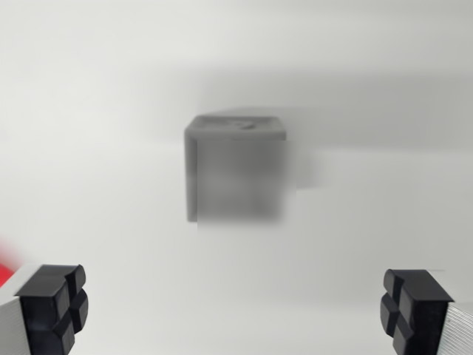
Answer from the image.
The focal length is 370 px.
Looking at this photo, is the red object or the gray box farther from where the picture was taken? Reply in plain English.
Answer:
When the red object and the gray box are compared by camera distance, the farther is the red object.
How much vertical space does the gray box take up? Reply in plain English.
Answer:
As it sits, the gray box is 5.3 cm tall.
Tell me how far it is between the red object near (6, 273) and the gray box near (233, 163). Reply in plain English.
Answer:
The red object near (6, 273) and the gray box near (233, 163) are 20.2 cm apart.
